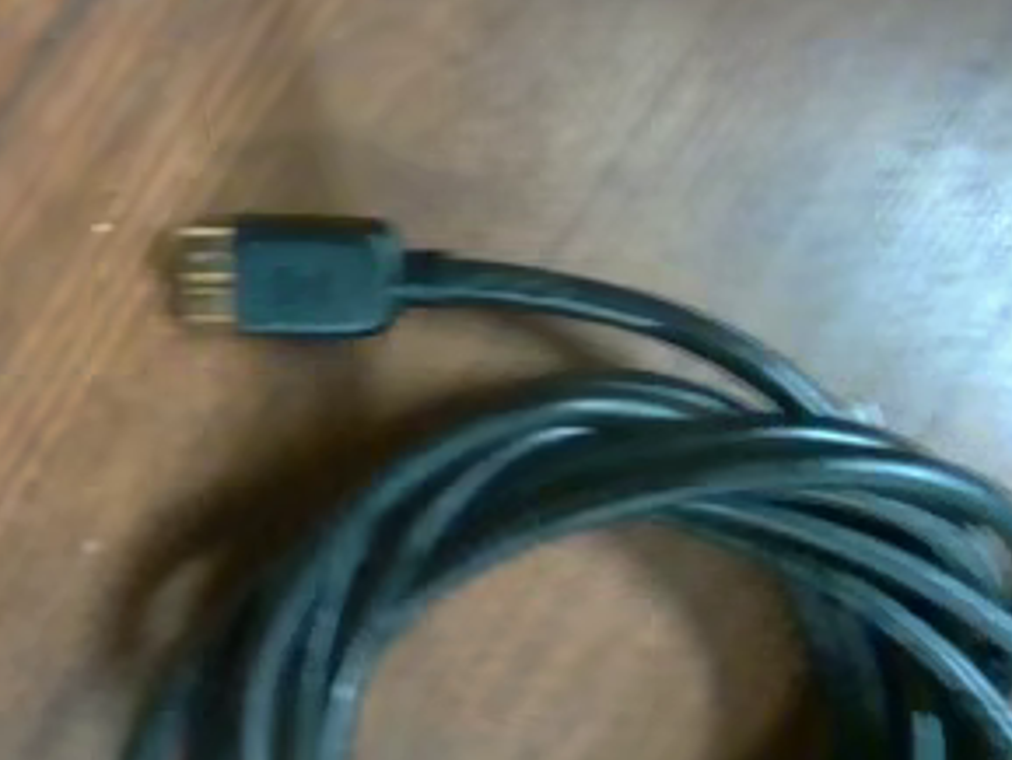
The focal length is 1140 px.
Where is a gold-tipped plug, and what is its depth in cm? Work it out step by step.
Position in the image: (204, 306)
Edge pixels: (203, 225), (203, 323)
Apparent size = 323 - 225 = 98 px
Real size ≈ 1.3 cm
Depth = focal length × real size / apparent size = 1140 × 1.3 / 98 = 15.1 cm
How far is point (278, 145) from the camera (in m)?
0.15
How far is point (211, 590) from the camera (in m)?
0.16
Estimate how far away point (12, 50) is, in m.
0.14
